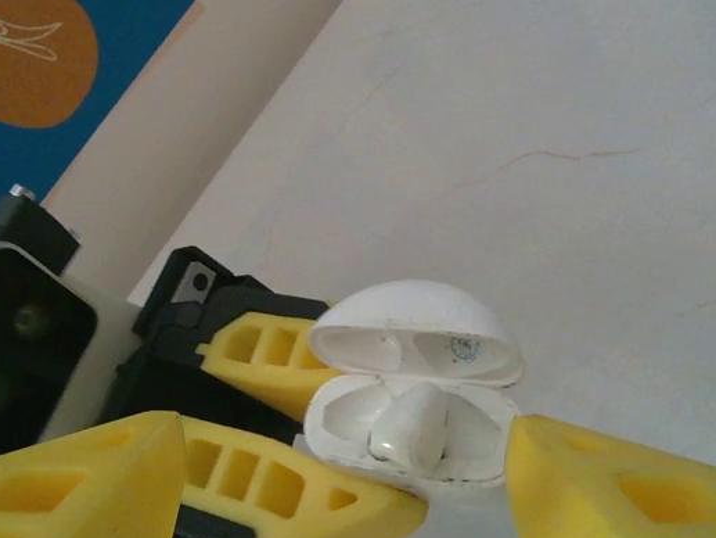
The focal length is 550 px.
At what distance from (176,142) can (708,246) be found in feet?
1.992

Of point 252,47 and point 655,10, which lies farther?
point 252,47

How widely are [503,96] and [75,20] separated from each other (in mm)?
483

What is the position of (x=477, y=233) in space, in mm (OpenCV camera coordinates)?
(81, -24, 372)

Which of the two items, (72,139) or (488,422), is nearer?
(488,422)

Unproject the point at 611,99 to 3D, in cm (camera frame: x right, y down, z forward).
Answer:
(16.7, -11.2, 35.9)

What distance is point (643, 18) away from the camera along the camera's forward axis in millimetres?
377

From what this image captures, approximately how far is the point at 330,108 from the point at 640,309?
15.46 inches

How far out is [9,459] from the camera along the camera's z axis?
72 millimetres

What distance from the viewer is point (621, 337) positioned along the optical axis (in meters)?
0.282

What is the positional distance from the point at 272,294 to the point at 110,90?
58.9cm

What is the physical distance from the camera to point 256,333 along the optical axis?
15.2 centimetres

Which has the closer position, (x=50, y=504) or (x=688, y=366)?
(x=50, y=504)

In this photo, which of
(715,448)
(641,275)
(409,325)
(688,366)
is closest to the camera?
(409,325)

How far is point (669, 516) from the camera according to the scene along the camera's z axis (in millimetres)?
73

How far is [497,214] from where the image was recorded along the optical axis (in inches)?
14.54

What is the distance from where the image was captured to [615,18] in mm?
392

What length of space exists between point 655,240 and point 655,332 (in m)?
0.053

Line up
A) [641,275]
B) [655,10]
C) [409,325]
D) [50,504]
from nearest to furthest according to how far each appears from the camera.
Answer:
[50,504]
[409,325]
[641,275]
[655,10]

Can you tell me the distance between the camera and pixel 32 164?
601 mm

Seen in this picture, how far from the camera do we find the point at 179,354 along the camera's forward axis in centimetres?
15.3

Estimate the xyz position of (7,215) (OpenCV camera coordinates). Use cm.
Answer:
(-8.6, -1.3, 12.8)

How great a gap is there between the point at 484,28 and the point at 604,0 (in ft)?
0.347
